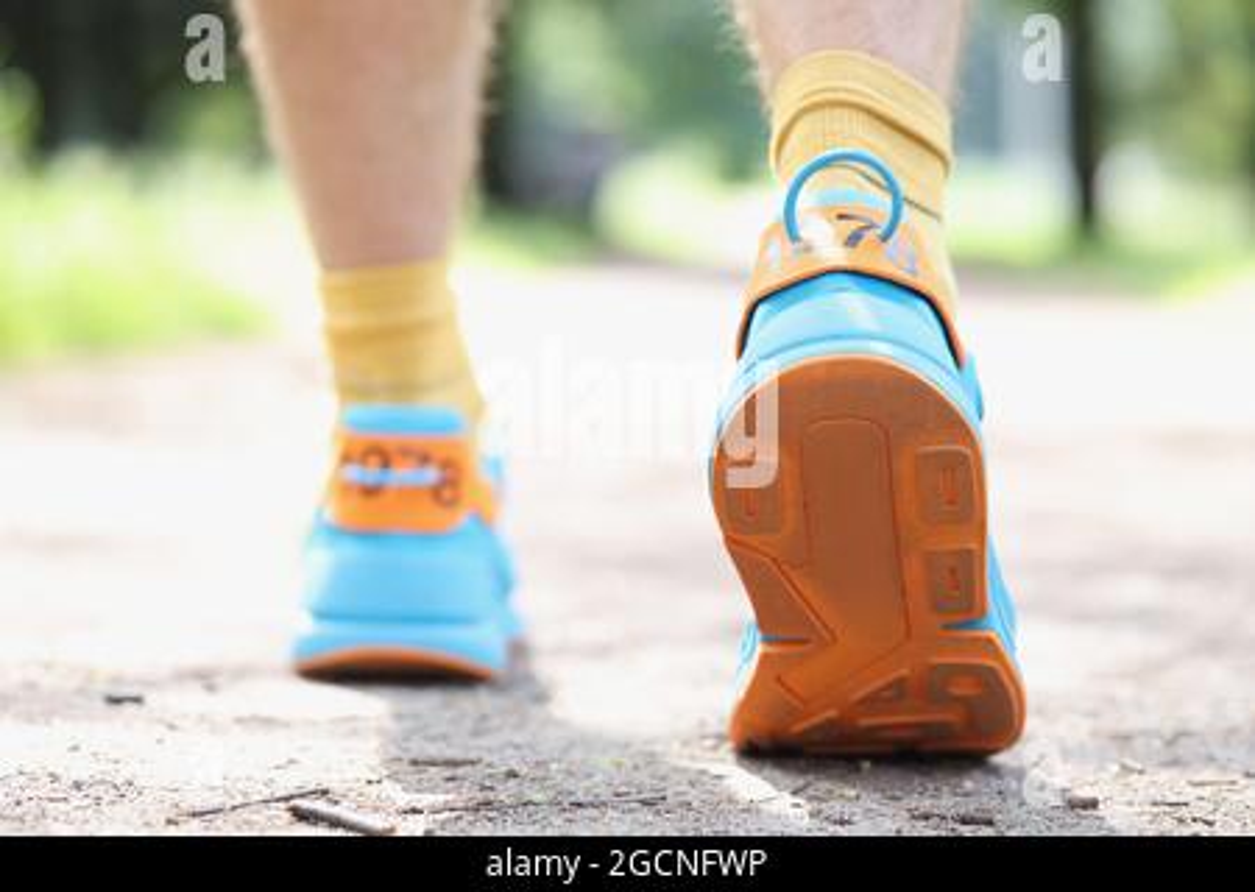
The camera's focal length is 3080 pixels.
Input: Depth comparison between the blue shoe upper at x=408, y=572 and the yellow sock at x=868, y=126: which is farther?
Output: the blue shoe upper
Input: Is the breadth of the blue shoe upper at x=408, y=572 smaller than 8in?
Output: yes
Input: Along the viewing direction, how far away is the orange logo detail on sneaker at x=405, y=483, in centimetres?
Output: 125.1cm
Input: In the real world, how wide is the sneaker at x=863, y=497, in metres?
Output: 0.084m
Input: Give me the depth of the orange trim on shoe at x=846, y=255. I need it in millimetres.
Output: 1004mm
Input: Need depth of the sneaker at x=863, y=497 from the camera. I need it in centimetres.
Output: 97.1cm
